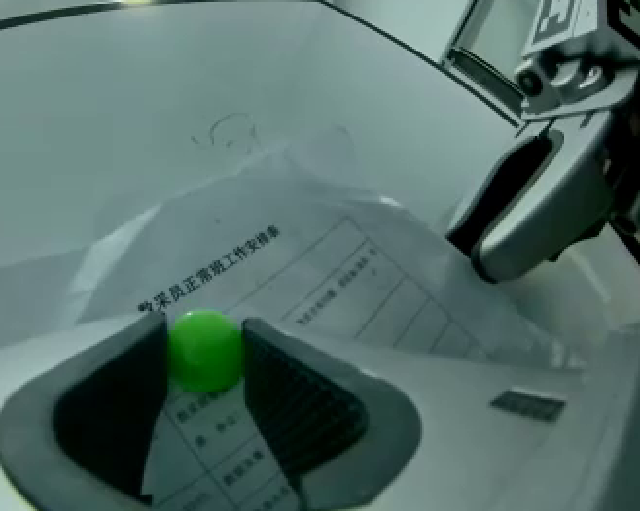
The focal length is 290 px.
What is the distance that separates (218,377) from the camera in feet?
0.38

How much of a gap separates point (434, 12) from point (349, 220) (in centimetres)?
262.1

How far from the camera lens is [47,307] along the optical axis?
0.09 metres

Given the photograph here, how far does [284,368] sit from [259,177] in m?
0.10

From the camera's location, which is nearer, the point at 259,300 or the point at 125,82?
the point at 259,300

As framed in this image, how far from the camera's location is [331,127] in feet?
0.70

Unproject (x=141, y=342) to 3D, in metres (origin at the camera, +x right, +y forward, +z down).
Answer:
(-0.057, 0.088, 0.033)

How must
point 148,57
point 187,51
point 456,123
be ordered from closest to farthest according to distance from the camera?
1. point 148,57
2. point 187,51
3. point 456,123

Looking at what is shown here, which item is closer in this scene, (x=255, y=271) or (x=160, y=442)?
(x=160, y=442)

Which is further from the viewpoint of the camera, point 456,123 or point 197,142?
point 456,123

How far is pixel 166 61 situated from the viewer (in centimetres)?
17.6

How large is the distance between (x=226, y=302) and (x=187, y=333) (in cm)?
2.1

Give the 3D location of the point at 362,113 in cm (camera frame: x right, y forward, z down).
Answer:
(4.3, 24.5, -11.9)

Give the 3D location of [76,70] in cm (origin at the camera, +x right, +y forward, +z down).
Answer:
(-16.7, 13.0, -12.8)

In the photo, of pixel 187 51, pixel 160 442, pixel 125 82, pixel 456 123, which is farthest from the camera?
pixel 456 123

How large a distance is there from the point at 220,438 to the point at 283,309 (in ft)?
0.18

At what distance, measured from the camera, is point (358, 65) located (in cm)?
31.0

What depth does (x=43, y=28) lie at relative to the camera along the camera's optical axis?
0.13 metres

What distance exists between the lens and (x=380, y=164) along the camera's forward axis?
214 mm

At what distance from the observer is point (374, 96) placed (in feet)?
0.91

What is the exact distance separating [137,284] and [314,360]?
0.08 meters

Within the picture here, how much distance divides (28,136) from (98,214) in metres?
0.07

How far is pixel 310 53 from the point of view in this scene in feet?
0.92
